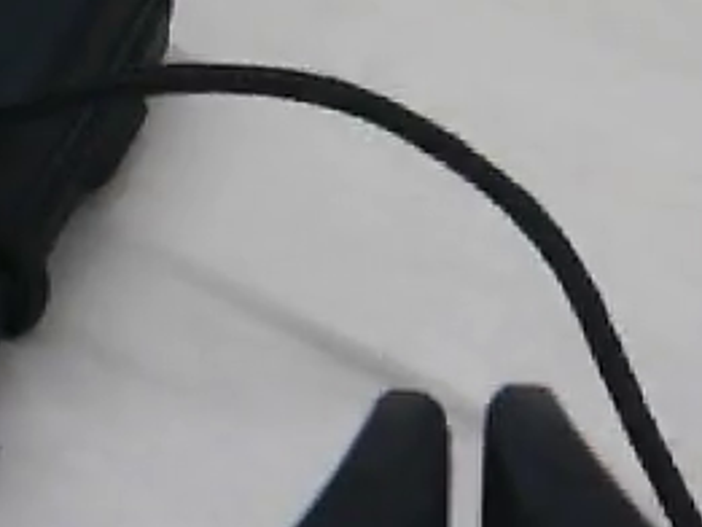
[INFO] pixel (426, 262) / pixel (603, 286) distance (m): 0.049
[INFO] pixel (221, 315) camera range (m): 0.354
[INFO] camera depth of pixel (517, 176) (m): 0.377
